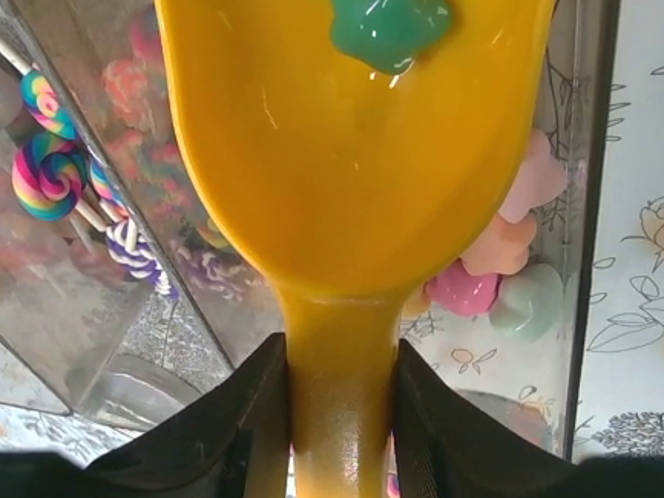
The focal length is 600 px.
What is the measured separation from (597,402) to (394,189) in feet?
0.48

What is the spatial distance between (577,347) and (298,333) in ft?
0.39

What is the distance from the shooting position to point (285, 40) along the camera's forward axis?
4.46 inches

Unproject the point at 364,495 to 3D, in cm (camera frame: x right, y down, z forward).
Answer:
(0.7, 5.2, 12.6)

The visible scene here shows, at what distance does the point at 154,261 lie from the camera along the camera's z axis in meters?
0.21

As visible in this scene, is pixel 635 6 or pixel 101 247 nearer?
pixel 635 6

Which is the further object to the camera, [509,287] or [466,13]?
[509,287]

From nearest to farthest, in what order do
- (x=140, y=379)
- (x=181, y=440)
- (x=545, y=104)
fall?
1. (x=181, y=440)
2. (x=545, y=104)
3. (x=140, y=379)

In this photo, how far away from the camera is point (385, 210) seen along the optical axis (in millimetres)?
115

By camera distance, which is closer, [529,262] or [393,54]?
[393,54]

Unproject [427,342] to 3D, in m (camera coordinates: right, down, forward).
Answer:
(0.035, 0.034, 0.220)

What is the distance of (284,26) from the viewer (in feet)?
0.37

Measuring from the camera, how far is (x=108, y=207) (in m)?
0.20

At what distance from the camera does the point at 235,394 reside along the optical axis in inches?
3.91

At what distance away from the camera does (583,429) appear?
0.756ft

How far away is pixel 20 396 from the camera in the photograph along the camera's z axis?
39.8cm

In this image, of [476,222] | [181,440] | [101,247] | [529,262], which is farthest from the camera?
[101,247]

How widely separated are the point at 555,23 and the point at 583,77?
14 mm

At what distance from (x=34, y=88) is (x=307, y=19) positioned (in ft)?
0.33

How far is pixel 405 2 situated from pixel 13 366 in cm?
34.9

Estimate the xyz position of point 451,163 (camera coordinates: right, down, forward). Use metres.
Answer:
(0.022, -0.016, 0.112)

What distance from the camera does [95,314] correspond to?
229mm

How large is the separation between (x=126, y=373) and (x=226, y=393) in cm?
23.9
